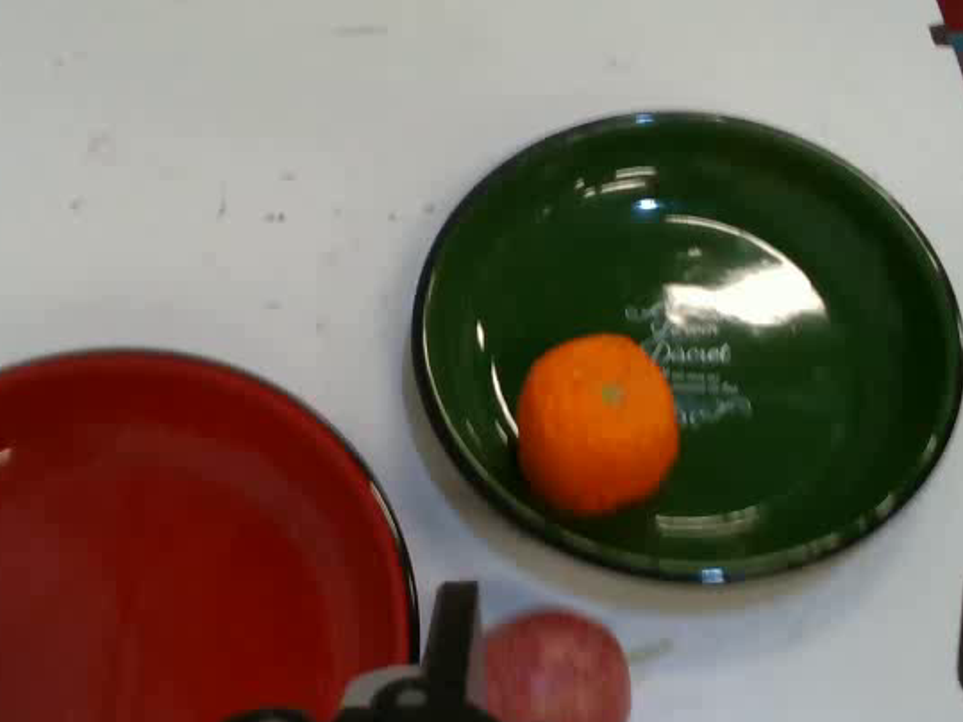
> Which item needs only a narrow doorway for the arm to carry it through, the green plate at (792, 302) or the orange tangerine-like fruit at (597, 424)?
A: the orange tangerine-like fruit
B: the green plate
A
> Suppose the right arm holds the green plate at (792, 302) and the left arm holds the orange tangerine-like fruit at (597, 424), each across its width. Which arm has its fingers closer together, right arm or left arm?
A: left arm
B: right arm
A
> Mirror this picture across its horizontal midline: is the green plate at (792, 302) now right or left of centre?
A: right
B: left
A
